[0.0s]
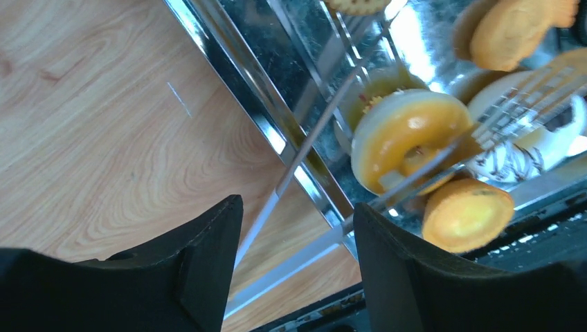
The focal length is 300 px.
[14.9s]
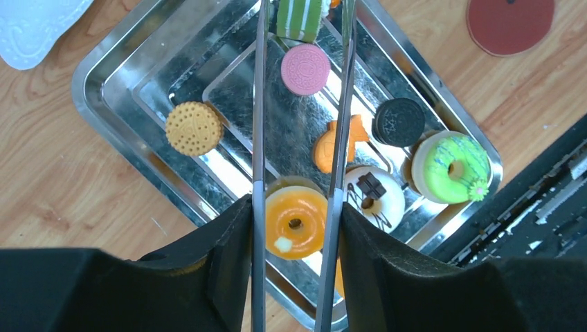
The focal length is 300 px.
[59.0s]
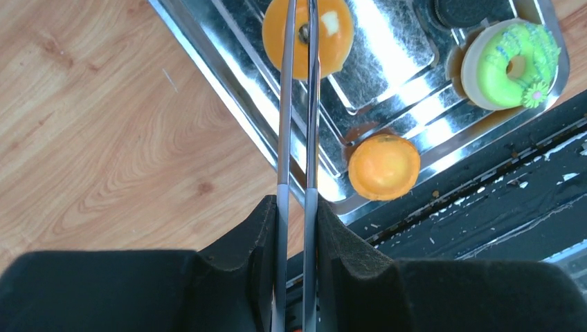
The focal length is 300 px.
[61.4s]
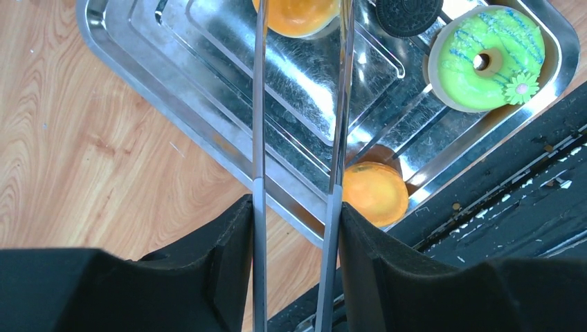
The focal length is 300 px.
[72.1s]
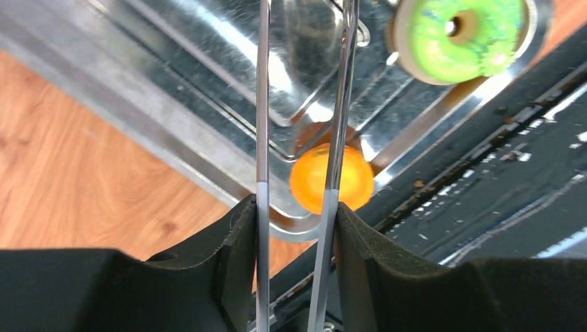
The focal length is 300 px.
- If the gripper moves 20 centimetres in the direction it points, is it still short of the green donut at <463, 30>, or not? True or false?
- false
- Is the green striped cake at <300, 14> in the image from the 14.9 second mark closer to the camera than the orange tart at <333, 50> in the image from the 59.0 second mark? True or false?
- false
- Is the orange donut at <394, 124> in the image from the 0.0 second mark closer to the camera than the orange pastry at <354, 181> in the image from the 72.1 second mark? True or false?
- true
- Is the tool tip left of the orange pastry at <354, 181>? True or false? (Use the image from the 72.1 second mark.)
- true
